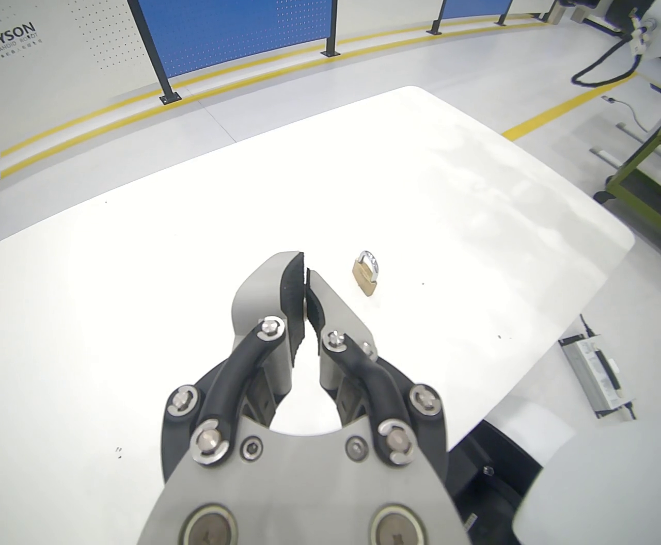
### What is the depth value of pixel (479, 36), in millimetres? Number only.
2520

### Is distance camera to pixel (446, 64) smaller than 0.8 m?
no

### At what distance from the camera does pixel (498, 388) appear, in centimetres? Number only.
27.5

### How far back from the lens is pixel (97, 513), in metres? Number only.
0.214

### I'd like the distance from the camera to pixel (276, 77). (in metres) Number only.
1.886

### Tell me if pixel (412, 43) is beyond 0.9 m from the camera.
yes

